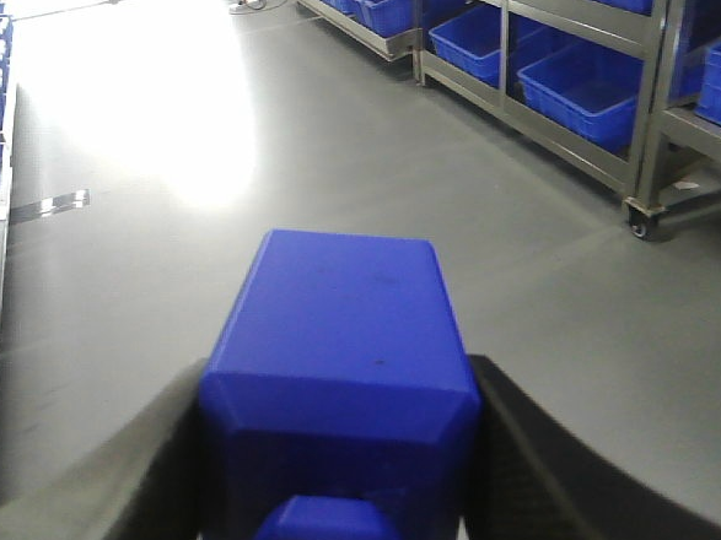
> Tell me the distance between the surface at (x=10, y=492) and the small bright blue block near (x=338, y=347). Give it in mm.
1482 millimetres.
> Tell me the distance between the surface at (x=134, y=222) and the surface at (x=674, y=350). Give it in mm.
1697 millimetres.
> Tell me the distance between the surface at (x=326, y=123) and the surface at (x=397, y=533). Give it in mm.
2569 millimetres.
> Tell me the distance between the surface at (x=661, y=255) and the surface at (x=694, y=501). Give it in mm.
707 millimetres.
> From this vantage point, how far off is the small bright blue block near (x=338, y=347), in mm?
104 millimetres.
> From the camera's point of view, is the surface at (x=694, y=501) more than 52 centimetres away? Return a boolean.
True
